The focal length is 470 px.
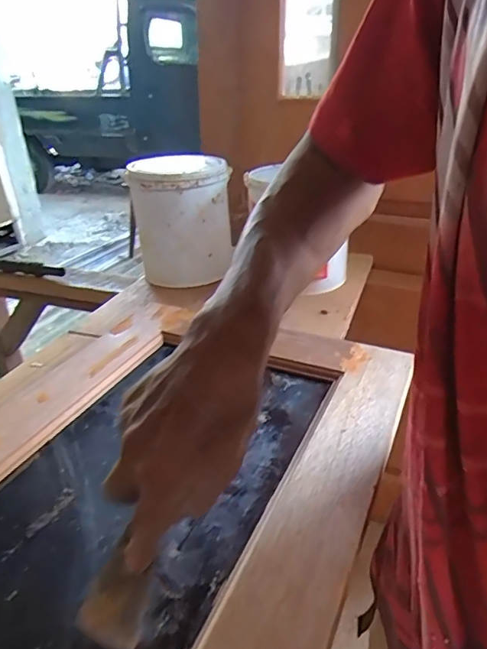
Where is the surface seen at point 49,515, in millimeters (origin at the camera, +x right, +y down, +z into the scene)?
(-167, 165, 405)

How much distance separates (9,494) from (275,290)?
314 millimetres

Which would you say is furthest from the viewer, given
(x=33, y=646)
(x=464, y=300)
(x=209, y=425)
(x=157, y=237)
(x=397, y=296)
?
(x=397, y=296)

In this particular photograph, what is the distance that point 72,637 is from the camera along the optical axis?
1.015 ft

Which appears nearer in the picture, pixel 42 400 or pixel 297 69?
pixel 42 400

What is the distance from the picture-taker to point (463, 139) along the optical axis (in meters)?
0.211

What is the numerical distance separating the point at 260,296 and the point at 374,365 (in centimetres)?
29.4

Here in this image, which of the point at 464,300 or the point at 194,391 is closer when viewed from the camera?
the point at 464,300

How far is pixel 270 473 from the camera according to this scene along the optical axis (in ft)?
1.418

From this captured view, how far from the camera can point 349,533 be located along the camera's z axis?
36.0cm

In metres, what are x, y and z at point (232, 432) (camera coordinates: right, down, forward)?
(-0.007, 0.066, 0.286)

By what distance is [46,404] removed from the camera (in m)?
0.512

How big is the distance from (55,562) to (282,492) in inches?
7.37

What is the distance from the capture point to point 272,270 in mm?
320

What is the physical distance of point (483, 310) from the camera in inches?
8.82

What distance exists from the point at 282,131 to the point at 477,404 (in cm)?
105.4

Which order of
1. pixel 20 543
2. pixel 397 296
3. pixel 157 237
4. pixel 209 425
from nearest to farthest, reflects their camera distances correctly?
pixel 209 425
pixel 20 543
pixel 157 237
pixel 397 296

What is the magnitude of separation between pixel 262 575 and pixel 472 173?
29.0 centimetres

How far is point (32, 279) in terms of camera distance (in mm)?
1023

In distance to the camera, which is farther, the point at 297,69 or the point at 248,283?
the point at 297,69

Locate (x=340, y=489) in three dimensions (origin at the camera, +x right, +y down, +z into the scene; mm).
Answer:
(83, 141, 399)

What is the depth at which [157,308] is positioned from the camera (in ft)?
2.317

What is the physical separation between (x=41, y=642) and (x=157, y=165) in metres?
0.750
